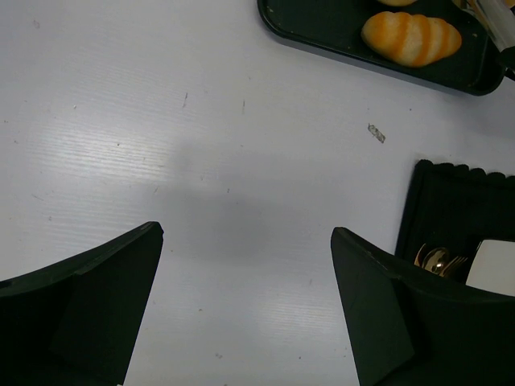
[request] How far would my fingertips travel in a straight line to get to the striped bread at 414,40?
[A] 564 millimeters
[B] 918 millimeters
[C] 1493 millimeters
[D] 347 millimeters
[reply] [D] 347 millimeters
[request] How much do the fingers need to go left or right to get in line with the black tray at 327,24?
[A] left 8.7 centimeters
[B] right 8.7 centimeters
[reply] [B] right 8.7 centimeters
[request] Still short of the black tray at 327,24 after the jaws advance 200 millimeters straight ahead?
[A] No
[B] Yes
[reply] [B] Yes
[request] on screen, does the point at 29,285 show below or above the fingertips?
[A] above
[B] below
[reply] [B] below
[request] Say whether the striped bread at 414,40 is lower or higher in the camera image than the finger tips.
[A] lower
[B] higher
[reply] [B] higher
